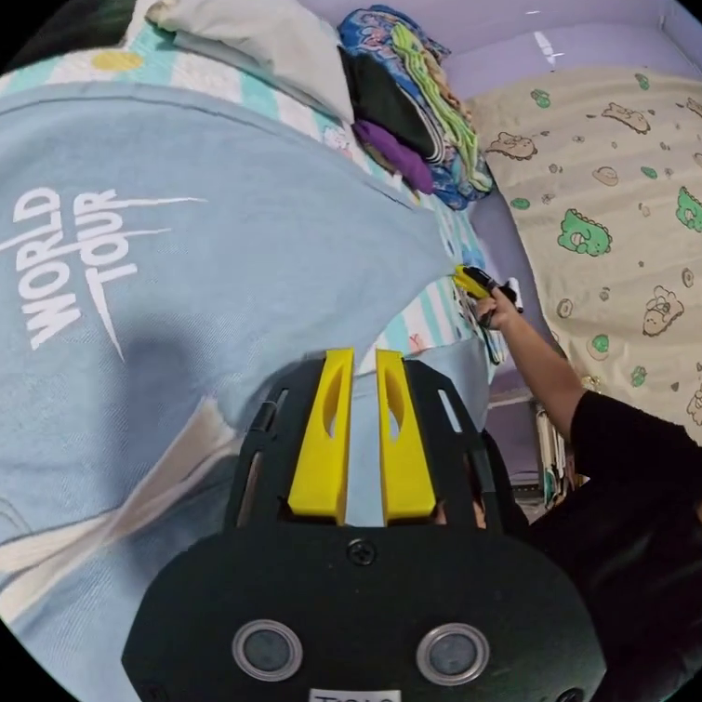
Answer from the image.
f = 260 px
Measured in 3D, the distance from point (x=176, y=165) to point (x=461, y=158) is 90 centimetres.
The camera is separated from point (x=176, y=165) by 14 centimetres.
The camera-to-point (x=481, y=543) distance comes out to 4 centimetres.
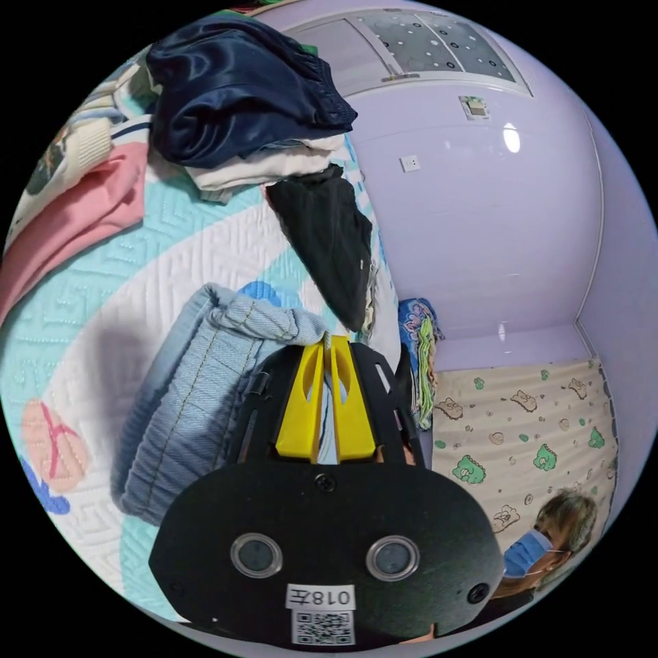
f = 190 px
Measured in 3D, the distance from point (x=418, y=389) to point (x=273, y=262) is 114 centimetres.
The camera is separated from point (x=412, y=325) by 135 centimetres.
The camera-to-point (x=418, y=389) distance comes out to 109 centimetres.
